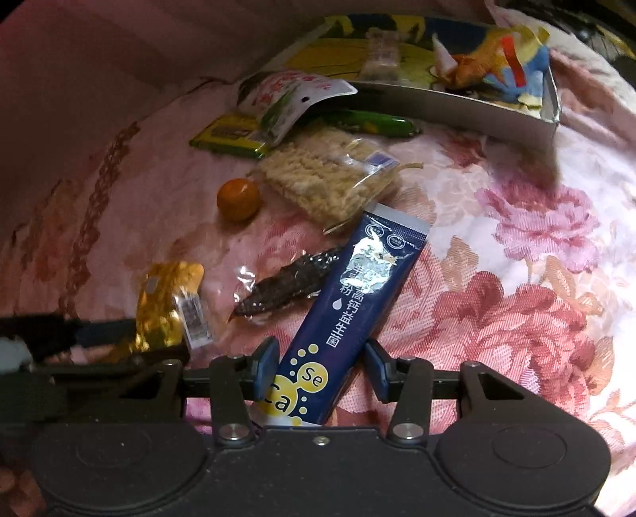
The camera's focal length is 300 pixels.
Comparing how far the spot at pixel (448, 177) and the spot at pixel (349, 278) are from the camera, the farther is the spot at pixel (448, 177).
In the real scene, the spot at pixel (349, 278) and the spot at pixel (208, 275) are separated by 111mm, point to point.
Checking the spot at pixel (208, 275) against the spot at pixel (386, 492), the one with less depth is the spot at pixel (386, 492).
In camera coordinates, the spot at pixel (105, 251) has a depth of 237mm.
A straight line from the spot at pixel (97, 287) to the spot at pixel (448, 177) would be 314mm long.
